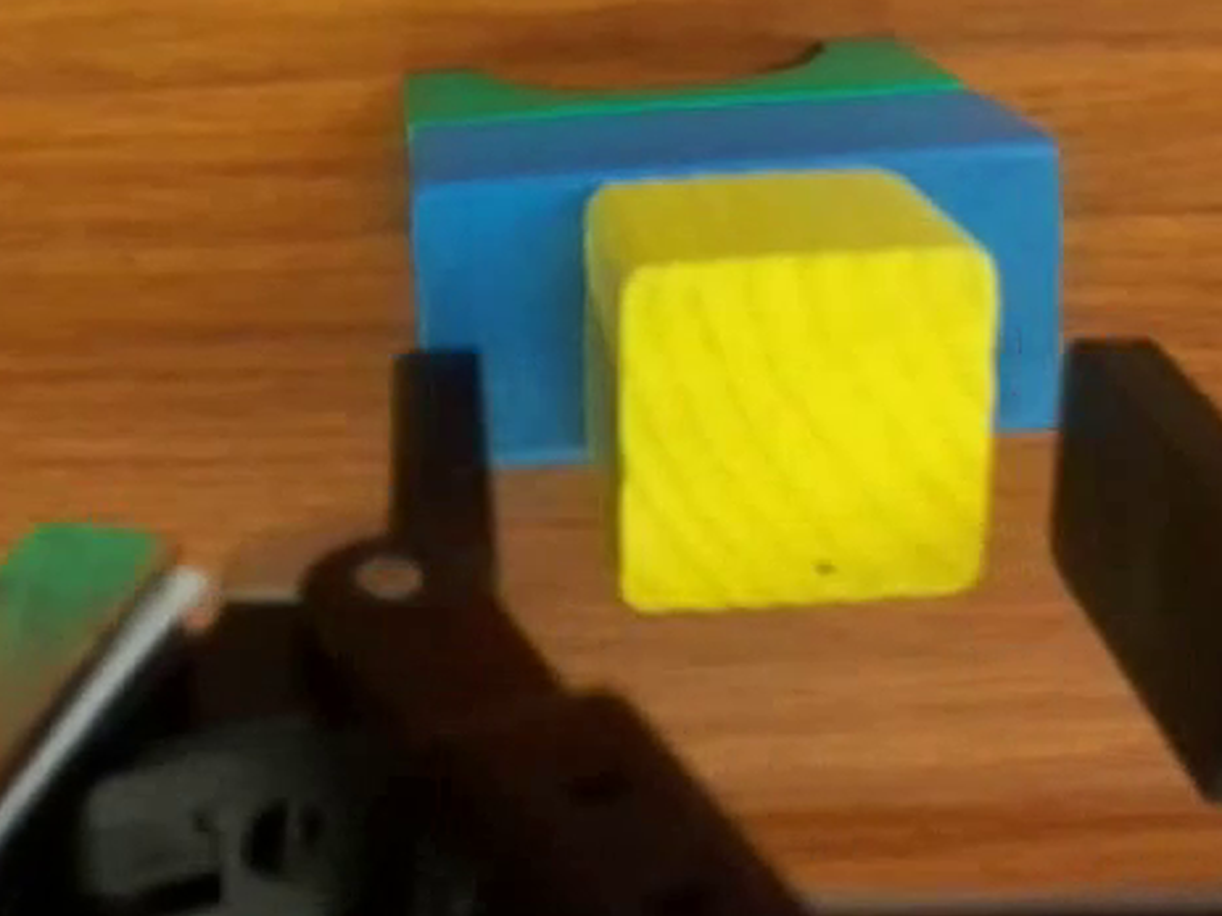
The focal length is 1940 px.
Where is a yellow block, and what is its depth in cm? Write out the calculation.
Pixel: (795, 291)
Endpoints: (591, 399), (994, 377)
Size in the image = √((994 − 591)² + (399 − 377)²) = 404 px
Physical size ≈ 3.2 cm
Distance = focal length × physical size ÷ size in the image = 1940 × 3.2 ÷ 404 = 15.4 cm
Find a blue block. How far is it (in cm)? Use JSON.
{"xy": [502, 172], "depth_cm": 17.8}
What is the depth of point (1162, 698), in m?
0.148
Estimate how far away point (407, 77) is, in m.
0.234
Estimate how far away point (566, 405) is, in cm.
18.1
